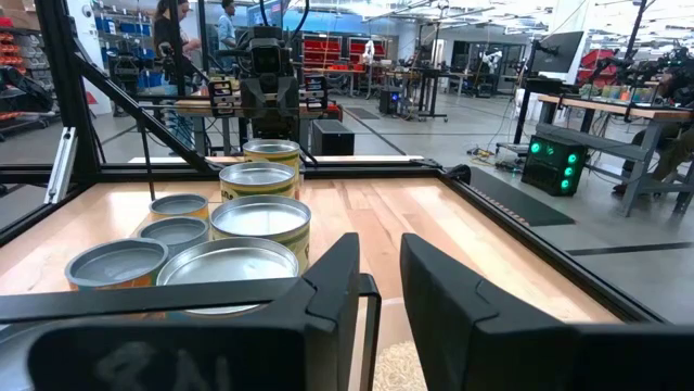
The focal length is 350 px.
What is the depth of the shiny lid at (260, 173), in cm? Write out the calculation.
True span ~ 6.6 cm
Opposite edges: (219, 173), (293, 173)
Span in the image = 293 - 219 = 74 px
Distance = focal length * true span / span in the image = 350 * 6.6 / 74 = 31.2 cm
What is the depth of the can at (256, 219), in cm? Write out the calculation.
True span ~ 6.5 cm
Opposite edges: (222, 206), (308, 240)
Span in the image = sqrt((308 - 222)**2 + (240 - 206)**2) = 92 px
Distance = focal length * true span / span in the image = 350 * 6.5 / 92 = 24.7 cm
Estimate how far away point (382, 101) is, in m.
4.928
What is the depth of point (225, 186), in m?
0.306
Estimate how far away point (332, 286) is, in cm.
7.1
